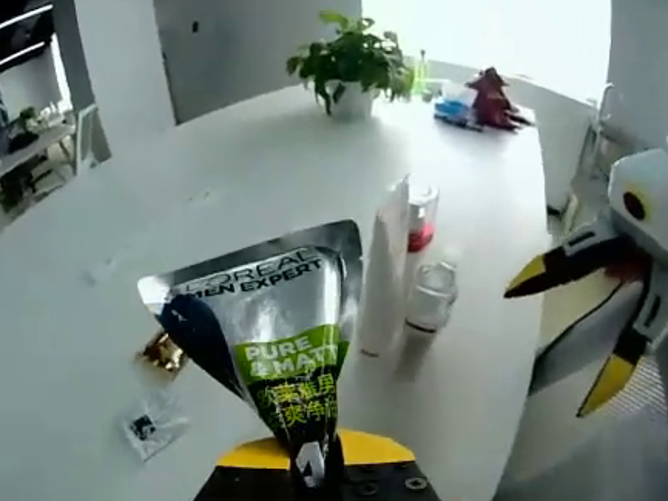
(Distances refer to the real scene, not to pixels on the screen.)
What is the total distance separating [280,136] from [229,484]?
893mm

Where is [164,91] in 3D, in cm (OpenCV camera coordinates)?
(-149.9, -151.5, 247.3)

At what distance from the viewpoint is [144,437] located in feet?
0.779

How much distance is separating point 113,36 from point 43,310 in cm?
268.4

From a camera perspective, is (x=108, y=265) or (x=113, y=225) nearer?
(x=108, y=265)

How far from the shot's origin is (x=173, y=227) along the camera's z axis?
51.8cm

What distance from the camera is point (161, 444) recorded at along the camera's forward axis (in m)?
0.234

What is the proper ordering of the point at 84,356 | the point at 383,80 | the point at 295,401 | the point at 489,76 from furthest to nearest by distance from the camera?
1. the point at 489,76
2. the point at 383,80
3. the point at 84,356
4. the point at 295,401

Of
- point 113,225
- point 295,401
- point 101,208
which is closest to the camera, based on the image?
point 295,401

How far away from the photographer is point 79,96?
1953 mm

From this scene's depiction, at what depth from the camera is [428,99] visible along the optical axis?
131.4cm

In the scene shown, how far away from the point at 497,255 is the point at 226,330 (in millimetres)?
463

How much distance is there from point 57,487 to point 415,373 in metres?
0.397

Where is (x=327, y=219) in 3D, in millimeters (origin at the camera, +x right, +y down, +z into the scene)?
(-9, -49, 521)

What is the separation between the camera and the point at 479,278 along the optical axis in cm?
41.6

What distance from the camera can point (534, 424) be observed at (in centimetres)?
26.2

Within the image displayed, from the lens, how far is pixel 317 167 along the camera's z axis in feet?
2.251

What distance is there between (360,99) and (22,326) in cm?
101.3

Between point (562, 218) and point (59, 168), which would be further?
point (59, 168)

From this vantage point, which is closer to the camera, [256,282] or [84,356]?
[256,282]

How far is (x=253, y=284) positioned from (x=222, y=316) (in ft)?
0.044

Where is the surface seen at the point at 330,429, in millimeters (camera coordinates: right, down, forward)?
(0, 53, 87)

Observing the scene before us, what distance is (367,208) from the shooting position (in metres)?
0.547
